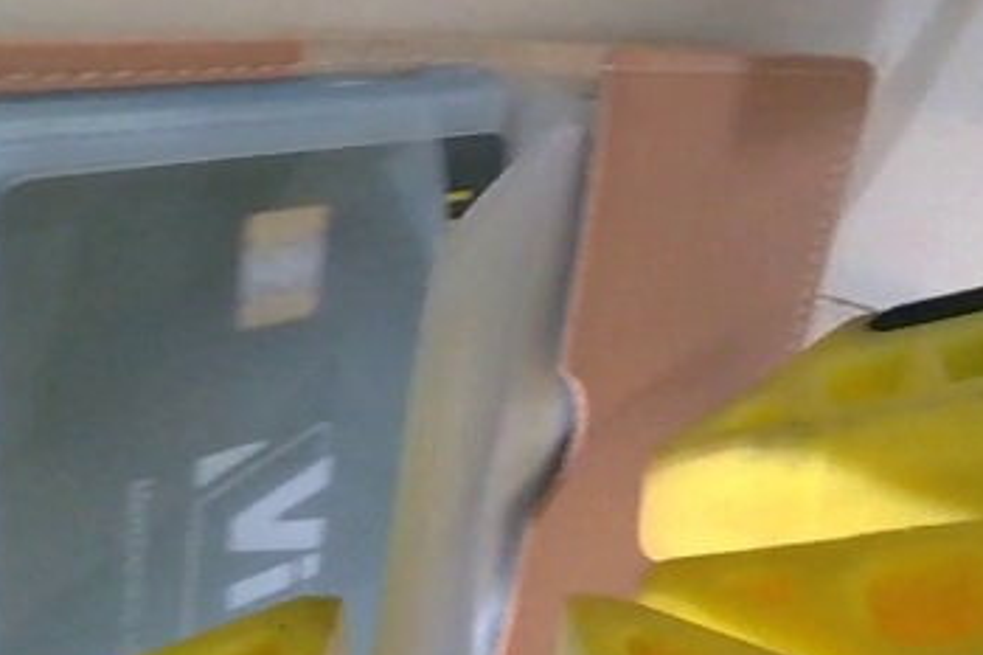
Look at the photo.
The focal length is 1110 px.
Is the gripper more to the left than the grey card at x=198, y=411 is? no
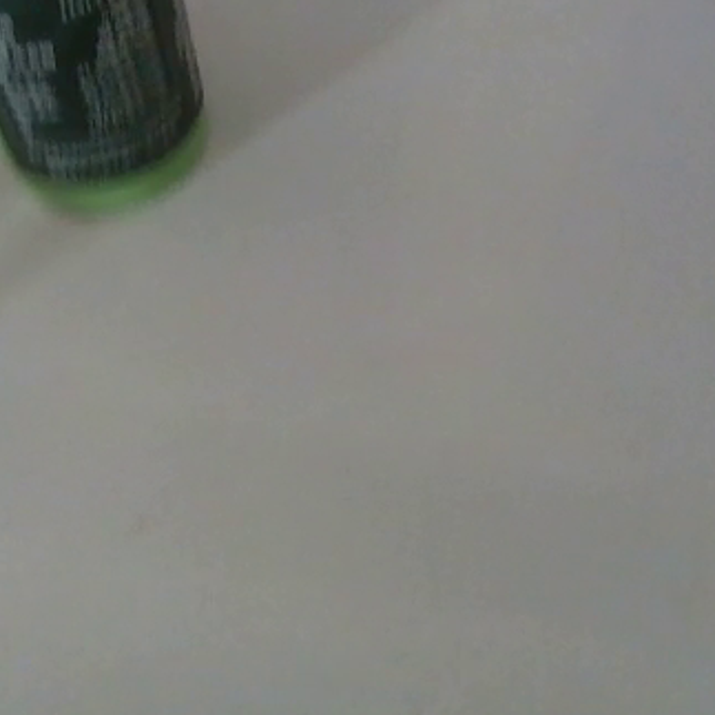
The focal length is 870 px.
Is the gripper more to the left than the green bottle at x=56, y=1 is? no
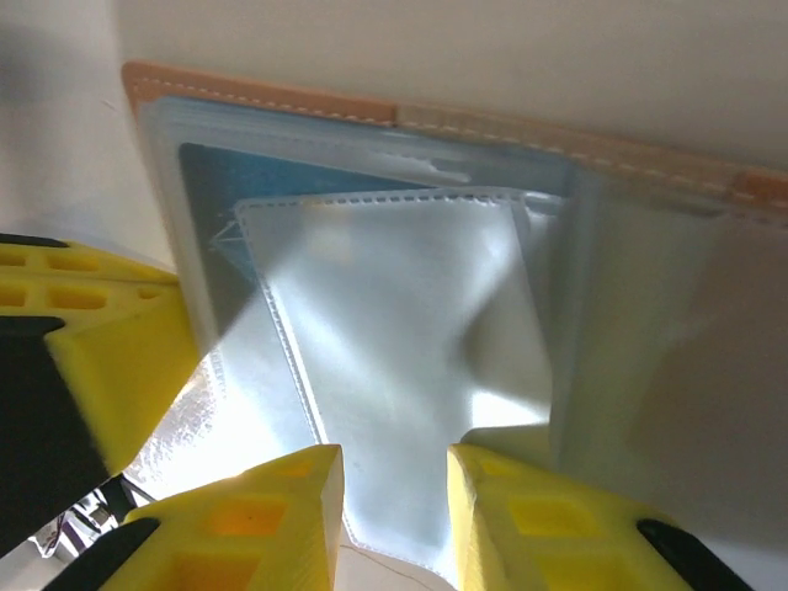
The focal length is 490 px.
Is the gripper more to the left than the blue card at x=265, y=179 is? no
